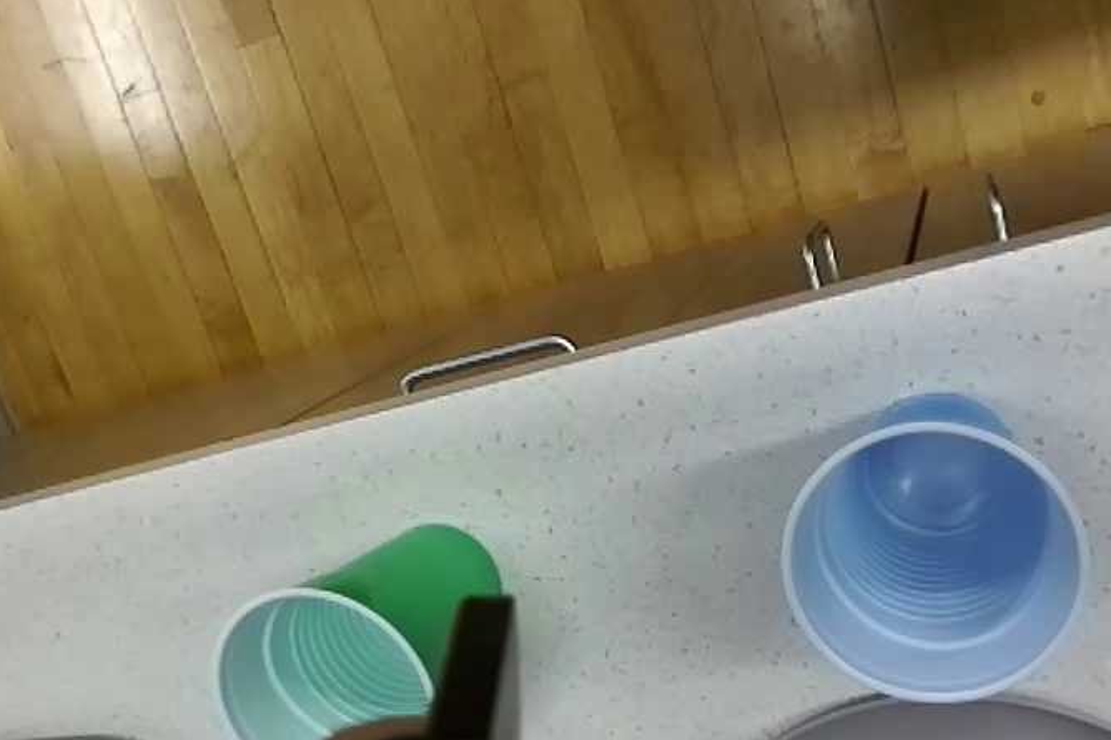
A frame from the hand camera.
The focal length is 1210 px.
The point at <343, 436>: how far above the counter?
0.000 meters
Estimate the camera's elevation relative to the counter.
0.478 meters
